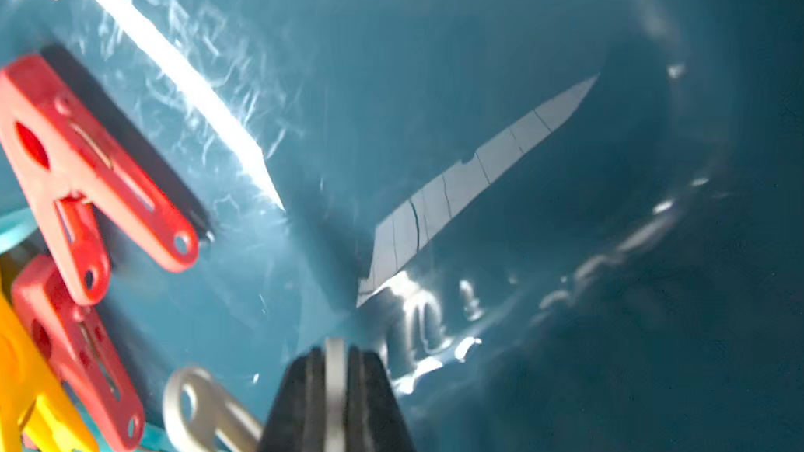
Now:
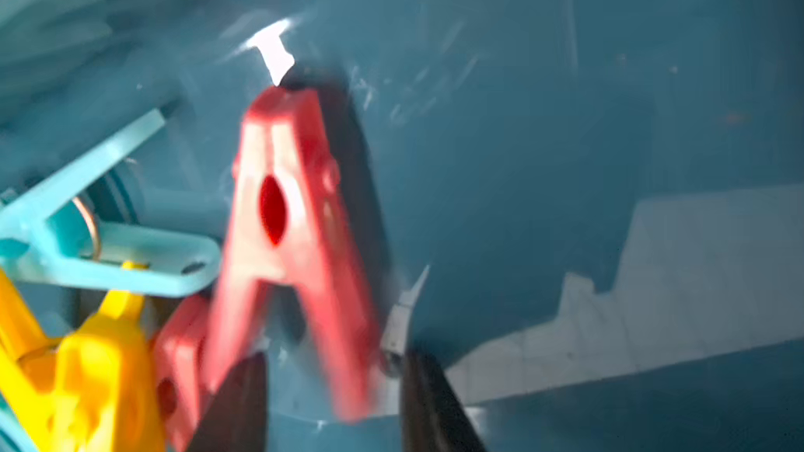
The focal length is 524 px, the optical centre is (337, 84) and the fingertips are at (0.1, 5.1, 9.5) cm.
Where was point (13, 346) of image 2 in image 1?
out of view
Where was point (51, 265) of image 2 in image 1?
out of view
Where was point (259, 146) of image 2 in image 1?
out of view
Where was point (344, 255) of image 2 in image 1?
[106, 156]
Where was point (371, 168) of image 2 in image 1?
[109, 95]
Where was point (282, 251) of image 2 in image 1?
[56, 171]
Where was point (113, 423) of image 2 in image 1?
out of view
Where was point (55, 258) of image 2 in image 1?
out of view
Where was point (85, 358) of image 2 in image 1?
out of view
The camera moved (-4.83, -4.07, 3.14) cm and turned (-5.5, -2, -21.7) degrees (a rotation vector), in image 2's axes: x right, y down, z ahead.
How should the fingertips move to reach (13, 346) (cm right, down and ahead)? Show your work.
Match in image 1: out of view, so can't triangulate
Depth by eye ~ 10.0 cm
Right of the camera ~ -6.2 cm
Down from the camera ~ 4.7 cm
From the fingertips = (right, down, depth) - fingertips = (-6.2, 4.7, 10.0) - (0.1, 5.1, 9.5) = (-6.3, -0.4, 0.5) cm
Would the fingertips close on that exact spot? no
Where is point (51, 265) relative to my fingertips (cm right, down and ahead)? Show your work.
Match in image 1: out of view, so can't triangulate
Depth by eye ~ 9.9 cm
Right of the camera ~ -5.4 cm
Down from the camera ~ 3.2 cm
From the fingertips = (right, down, depth) - fingertips = (-5.4, 3.2, 9.9) - (0.1, 5.1, 9.5) = (-5.5, -1.9, 0.4) cm
Would the fingertips close on that exact spot? no
